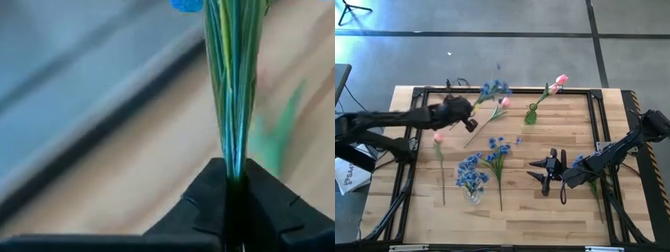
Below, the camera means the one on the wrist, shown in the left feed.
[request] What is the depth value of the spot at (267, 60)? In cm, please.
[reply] 35.5 centimetres
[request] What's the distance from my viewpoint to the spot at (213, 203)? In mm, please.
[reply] 71 millimetres
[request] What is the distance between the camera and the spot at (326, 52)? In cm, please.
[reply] 33.9 centimetres
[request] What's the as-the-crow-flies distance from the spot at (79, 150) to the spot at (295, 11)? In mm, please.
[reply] 321 millimetres
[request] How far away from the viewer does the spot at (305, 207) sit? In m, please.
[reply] 0.068 metres
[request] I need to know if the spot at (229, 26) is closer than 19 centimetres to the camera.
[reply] yes
